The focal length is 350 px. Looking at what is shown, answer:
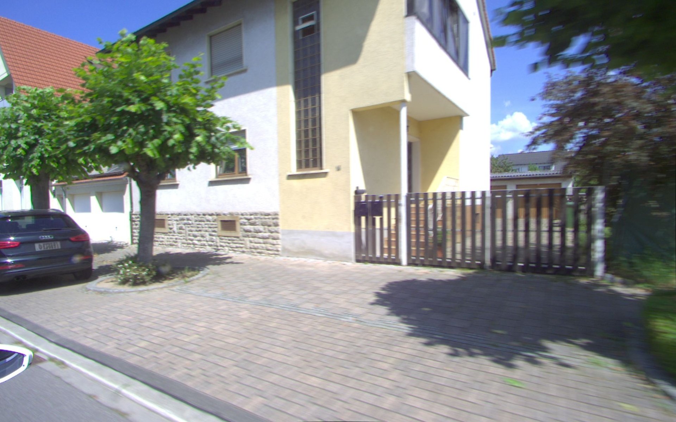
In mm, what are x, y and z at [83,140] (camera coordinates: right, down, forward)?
(-4922, -1423, 6670)

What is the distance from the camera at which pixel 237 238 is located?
34.7ft

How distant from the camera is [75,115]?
5.72m

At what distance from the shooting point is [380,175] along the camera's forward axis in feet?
31.2

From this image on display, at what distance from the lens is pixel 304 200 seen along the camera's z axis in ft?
30.0

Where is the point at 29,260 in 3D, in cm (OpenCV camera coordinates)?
(-558, 75, 625)

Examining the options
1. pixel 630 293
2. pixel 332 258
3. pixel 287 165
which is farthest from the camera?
pixel 287 165

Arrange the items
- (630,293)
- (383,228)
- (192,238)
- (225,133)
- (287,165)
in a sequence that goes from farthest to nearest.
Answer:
(192,238), (287,165), (383,228), (225,133), (630,293)

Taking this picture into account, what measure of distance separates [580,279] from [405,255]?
3218 mm

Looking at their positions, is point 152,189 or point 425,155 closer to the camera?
point 152,189

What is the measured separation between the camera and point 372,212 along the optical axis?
8.01m

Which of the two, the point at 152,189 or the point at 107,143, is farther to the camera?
the point at 152,189

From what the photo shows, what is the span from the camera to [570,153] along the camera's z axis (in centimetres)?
581

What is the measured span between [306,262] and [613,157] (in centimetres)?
642

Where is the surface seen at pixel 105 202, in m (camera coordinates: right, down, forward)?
(-10.57, -0.65, 15.69)

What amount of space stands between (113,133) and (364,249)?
575 cm

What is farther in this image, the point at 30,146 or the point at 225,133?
the point at 30,146

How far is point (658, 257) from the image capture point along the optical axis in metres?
5.83

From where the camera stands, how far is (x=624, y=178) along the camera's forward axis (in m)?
6.03

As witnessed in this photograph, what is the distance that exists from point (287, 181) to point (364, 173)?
213 centimetres

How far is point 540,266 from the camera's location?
20.9 ft

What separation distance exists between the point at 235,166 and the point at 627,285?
1027cm

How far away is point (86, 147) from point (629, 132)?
8975 millimetres
